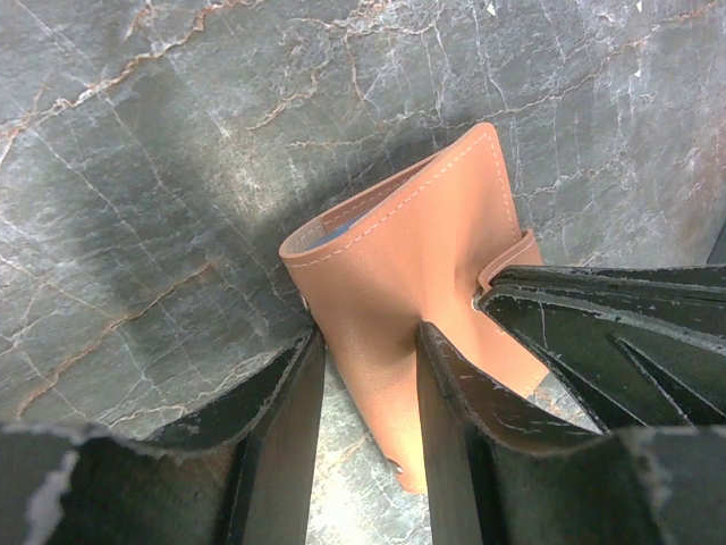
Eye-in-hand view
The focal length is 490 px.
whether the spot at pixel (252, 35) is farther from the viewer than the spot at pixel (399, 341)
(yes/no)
no

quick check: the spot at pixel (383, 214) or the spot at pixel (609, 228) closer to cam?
spot at pixel (383, 214)

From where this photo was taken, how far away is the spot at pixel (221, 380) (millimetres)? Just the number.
142

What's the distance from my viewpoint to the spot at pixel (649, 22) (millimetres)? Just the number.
185

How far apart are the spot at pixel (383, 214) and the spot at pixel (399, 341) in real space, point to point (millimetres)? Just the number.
40

